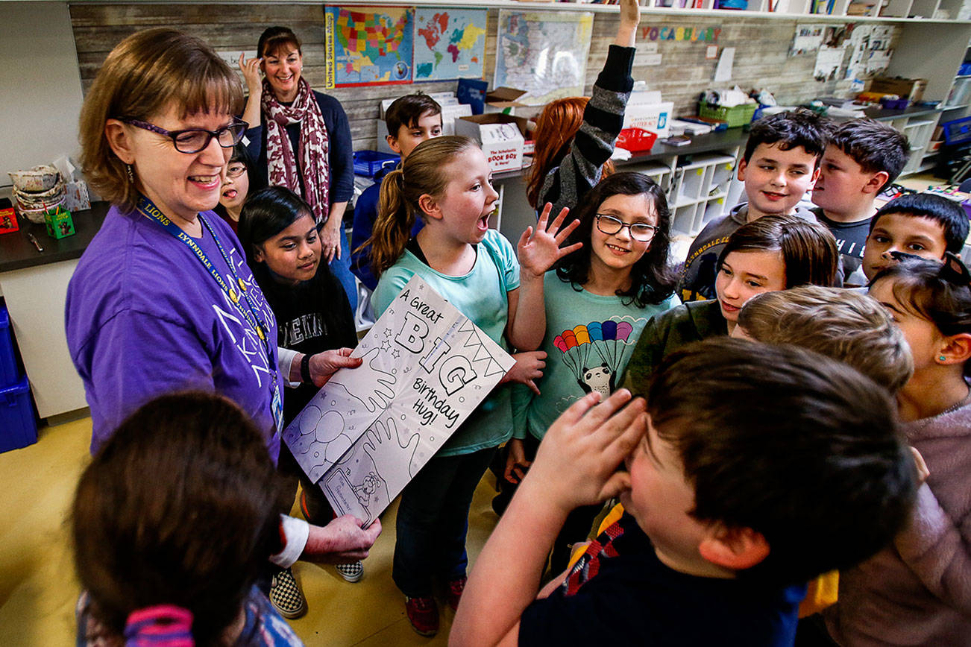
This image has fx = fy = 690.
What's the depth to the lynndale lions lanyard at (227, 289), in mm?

1077 mm

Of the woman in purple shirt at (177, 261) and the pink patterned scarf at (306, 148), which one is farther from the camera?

the pink patterned scarf

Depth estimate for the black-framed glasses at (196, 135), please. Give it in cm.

98.8 cm

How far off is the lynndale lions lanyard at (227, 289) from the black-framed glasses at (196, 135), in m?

0.235 m

